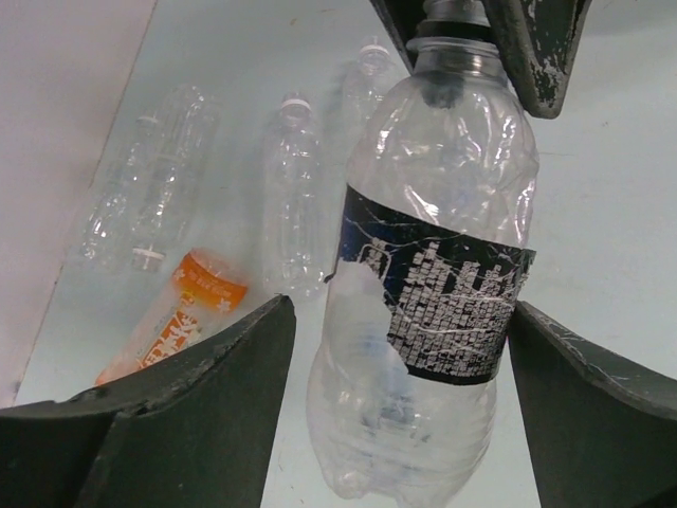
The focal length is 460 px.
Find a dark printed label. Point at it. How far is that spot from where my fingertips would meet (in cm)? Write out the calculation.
Where the fingertips would meet: at (396, 309), depth ≈ 14.9 cm
Dark printed label: at (452, 275), depth ≈ 11.3 cm
Ahead = object depth - fingertip depth = 11.3 - 14.9 = -3.6 cm
Right of the fingertips ≈ 1.4 cm
Down from the fingertips ≈ -1.3 cm
Straight-line distance = √(ahead² + right² + down²) = √((-3.6)² + 1.4² + (-1.3)²) = 4.1 cm
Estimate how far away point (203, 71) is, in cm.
58.5
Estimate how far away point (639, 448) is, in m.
0.064
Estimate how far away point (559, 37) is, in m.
0.116
